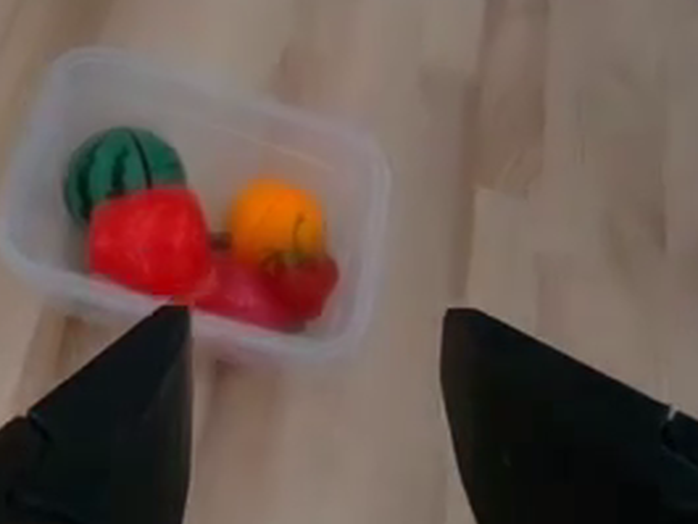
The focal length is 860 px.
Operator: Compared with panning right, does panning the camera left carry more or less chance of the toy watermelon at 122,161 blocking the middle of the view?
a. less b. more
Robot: b. more
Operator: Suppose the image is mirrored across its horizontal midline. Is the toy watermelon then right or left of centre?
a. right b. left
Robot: b. left
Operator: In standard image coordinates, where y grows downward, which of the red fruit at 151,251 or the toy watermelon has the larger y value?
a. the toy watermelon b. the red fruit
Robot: b. the red fruit
